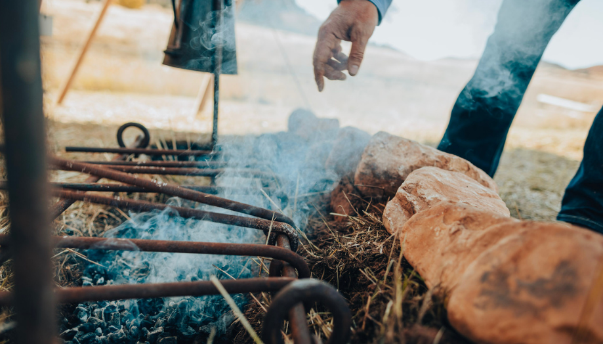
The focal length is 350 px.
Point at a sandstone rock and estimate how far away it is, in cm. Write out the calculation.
Location: (403, 162)
Opposite edges: (358, 165), (493, 180)
Size in pixels = √((493 − 358)² + (180 − 165)²) = 136 px
Physical size ≈ 25.5 cm
Distance from the camera = focal length × physical size ÷ size in pixels = 350 × 25.5 ÷ 136 = 65.6 cm
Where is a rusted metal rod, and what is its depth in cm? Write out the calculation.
Location: (188, 215)
Opposite edges: (52, 191), (296, 234)
Size in pixels = √((296 − 52)² + (234 − 191)²) = 248 px
Physical size ≈ 38.2 cm
Distance from the camera = focal length × physical size ÷ size in pixels = 350 × 38.2 ÷ 248 = 53.9 cm
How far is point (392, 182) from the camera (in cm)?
64.3
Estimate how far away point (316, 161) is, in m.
0.81
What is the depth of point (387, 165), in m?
0.65
